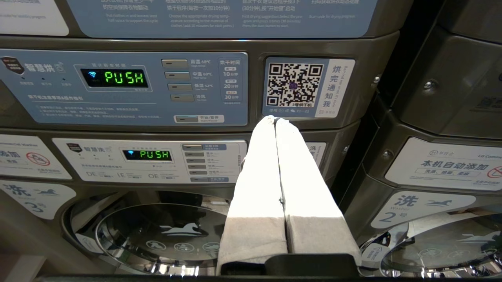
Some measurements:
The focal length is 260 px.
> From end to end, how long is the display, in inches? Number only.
2.8
